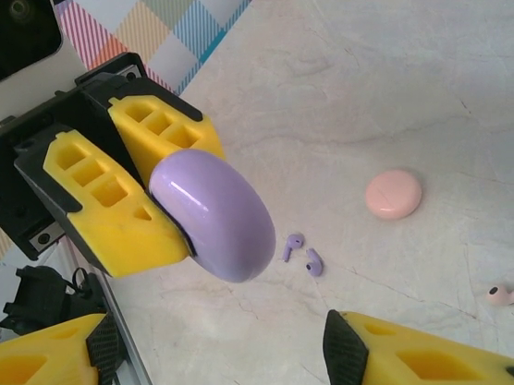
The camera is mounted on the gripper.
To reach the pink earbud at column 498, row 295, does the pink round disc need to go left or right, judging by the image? Right
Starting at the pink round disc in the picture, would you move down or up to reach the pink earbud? Down
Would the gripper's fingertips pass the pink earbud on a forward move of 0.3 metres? Yes
